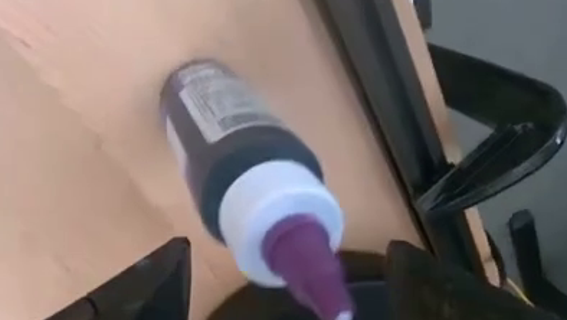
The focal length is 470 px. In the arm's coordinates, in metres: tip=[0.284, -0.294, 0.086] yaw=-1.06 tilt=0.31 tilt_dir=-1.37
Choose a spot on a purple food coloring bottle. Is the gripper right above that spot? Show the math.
Purple food coloring bottle: pixel (246, 183)
Going straight down, the gripper lands at: (291, 268)
Error right in the picture ≈ -0.008 m
Error up in the picture ≈ 0.020 m
Picture right, in the arm's axes = (cos(yaw), sin(yaw)) = (cos(-1.06), sin(-1.06)) = (0.489, -0.872)
Picture up, in the arm's axes = (-sin(yaw), cos(yaw)) = (0.872, 0.489)
Move = error right × picture right + error up × picture up = -0.008 × (0.489, -0.872) + 0.020 × (0.872, 0.489) = (0.014, 0.017) m
New position = tip + move = (0.284, -0.294) + (0.014, 0.017) = (0.298, -0.277) m
Length of the move = √(0.014² + 0.017²) = 0.022 m
Lined up (within 0.02 m)? 0.022 ≥ 0.02, so no
